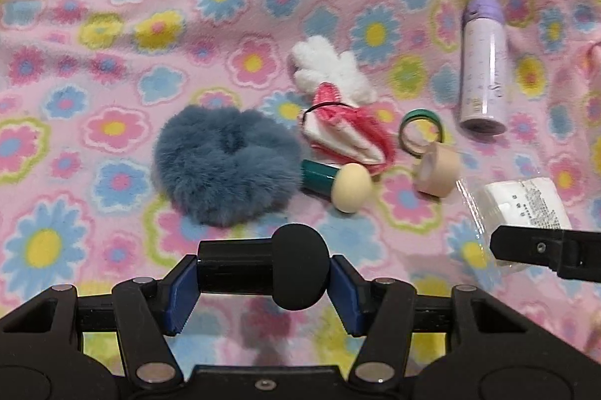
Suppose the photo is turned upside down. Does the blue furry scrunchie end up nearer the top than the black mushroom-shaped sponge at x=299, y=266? no
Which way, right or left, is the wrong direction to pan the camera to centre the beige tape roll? left
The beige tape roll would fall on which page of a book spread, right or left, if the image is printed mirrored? left
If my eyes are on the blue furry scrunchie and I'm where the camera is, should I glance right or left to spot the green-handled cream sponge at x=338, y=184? right
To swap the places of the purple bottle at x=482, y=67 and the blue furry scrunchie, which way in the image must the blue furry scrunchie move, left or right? right
